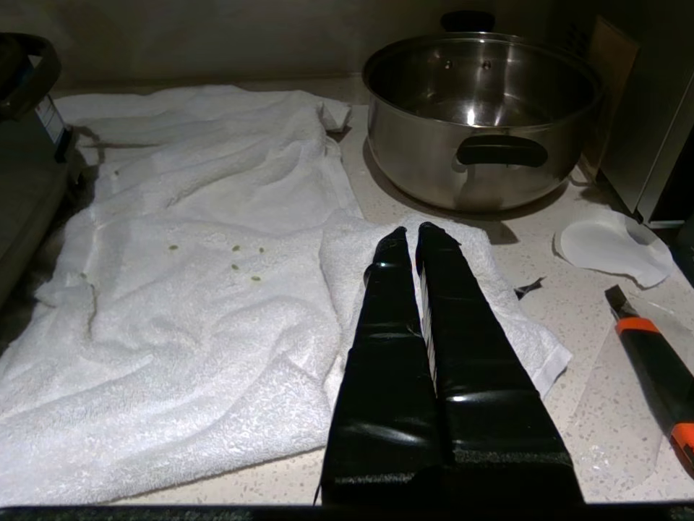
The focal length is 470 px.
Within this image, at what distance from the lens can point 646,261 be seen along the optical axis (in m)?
0.427

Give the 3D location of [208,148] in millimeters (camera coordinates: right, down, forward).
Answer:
(-166, -133, 579)

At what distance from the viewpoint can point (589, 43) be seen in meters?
0.532

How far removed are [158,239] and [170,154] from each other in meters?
0.139

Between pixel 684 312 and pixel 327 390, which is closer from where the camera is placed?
pixel 327 390

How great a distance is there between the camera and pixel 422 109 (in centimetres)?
59.3

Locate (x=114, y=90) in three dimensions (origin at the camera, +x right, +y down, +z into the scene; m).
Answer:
(-0.340, -0.250, 0.717)

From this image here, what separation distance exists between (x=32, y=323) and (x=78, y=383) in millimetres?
84

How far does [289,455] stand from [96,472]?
122 millimetres

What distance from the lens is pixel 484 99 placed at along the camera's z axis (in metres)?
0.593

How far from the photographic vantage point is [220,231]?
0.486 m

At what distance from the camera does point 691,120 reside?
1.199 ft

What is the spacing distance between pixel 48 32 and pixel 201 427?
2.061ft

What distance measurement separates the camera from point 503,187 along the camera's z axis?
1.479ft

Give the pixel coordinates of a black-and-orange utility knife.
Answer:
(684, 390)

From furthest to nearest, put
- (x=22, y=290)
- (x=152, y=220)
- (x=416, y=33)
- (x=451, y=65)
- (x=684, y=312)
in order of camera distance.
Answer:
(x=416, y=33), (x=451, y=65), (x=152, y=220), (x=22, y=290), (x=684, y=312)

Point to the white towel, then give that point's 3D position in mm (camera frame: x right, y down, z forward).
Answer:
(208,290), at (-123, 27, 428)

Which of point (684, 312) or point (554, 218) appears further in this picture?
point (554, 218)

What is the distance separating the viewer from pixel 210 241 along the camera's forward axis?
47.7 centimetres
